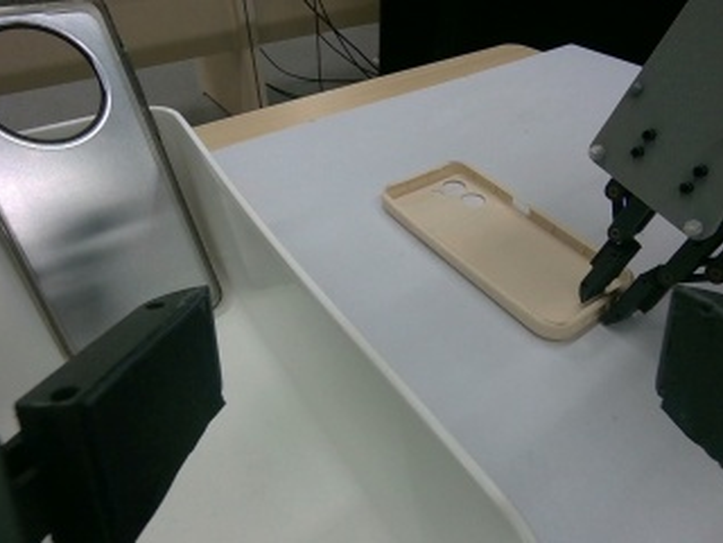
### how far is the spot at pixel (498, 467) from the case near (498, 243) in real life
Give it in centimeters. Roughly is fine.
roughly 16cm

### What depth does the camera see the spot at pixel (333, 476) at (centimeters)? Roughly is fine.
roughly 21cm

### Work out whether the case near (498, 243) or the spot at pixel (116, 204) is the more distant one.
the case near (498, 243)

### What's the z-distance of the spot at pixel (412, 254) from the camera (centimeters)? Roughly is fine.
roughly 32cm

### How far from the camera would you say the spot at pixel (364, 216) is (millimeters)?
roughly 355mm

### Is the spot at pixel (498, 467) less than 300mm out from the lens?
yes

